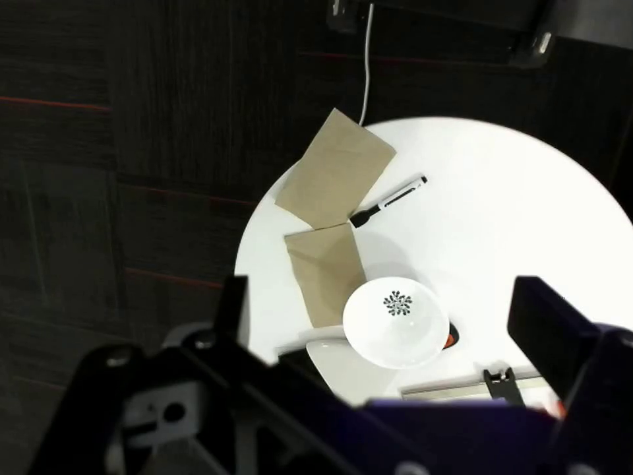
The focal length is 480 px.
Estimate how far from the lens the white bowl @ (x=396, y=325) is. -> 72.6cm
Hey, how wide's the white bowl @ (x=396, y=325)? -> 14.5cm
